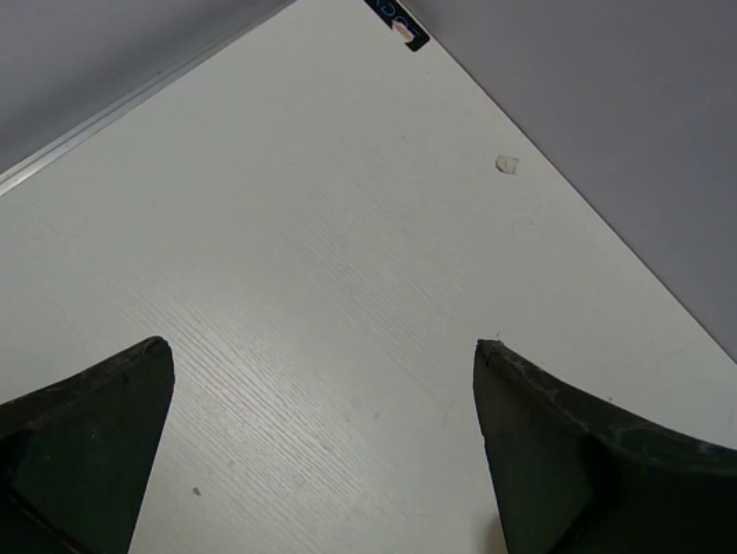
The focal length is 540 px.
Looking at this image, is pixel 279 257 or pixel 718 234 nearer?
pixel 279 257

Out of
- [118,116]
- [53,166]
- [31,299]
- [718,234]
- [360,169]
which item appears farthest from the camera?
[718,234]

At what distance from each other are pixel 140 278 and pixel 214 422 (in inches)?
4.79

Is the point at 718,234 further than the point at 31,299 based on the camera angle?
Yes

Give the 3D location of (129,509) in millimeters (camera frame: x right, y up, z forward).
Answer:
(-53, -51, 115)

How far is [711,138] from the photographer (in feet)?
1.650

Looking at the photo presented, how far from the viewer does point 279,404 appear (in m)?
0.416

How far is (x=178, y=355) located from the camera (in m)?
0.396

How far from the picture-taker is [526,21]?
531mm

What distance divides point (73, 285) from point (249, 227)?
0.463ft

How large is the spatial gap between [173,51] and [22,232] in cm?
21.1

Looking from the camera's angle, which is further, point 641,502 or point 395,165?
point 395,165

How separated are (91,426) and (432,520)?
397 mm

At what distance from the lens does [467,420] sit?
0.479 m

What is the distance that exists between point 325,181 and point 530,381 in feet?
1.321

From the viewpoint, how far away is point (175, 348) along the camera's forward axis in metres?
0.397

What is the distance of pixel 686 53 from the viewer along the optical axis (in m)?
0.470

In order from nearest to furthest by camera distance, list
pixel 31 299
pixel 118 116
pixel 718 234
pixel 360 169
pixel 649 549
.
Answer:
pixel 649 549 → pixel 31 299 → pixel 118 116 → pixel 360 169 → pixel 718 234

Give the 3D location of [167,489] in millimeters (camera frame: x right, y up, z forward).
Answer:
(-140, -148, 367)

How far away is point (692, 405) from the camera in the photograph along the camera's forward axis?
1.965 ft

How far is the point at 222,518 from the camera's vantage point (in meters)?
0.376

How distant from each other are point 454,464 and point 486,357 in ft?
1.165

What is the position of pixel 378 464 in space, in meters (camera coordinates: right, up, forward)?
(0.008, -0.152, 0.435)
